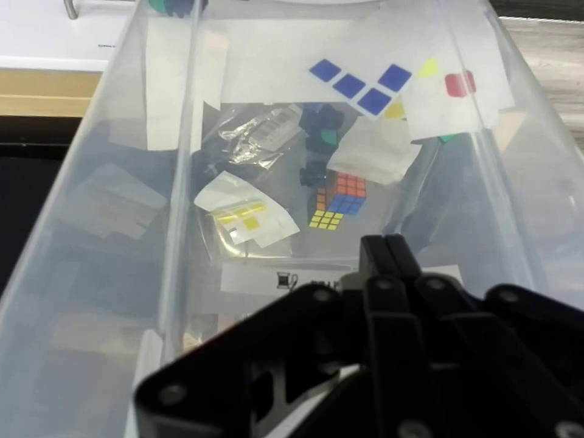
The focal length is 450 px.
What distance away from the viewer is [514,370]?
84 millimetres

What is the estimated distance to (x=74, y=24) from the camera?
47.0 cm

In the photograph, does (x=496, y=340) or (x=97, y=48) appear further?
(x=97, y=48)

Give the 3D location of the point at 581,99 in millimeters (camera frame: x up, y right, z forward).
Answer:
(434, 1049, 1594)

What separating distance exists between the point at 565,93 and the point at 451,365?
71.23 inches

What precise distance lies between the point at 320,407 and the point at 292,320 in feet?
0.085

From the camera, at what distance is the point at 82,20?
18.70 inches

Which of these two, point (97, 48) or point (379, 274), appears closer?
point (379, 274)

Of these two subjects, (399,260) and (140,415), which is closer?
(140,415)

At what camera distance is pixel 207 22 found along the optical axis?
272 millimetres

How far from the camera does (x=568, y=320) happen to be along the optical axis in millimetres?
107

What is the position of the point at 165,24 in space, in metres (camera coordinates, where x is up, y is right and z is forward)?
(0.113, -0.073, 0.261)

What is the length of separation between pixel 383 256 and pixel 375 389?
7.4 centimetres

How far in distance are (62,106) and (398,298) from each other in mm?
402

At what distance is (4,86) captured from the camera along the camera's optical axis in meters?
0.416

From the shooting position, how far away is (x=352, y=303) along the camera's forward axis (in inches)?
4.94

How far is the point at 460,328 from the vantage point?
99 millimetres
